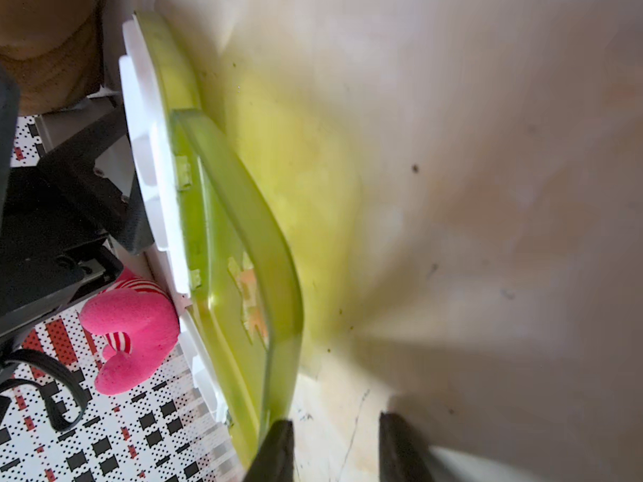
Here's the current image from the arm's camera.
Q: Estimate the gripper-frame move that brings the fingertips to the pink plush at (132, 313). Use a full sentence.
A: In the end effector's frame, the offset from the fingertips to the pink plush at (132, 313) is 0.191 metres to the left, 0.119 metres down and 0.211 metres forward.
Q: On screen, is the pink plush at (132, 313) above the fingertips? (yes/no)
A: Yes.
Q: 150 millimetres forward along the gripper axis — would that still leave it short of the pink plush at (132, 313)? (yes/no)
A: Yes.
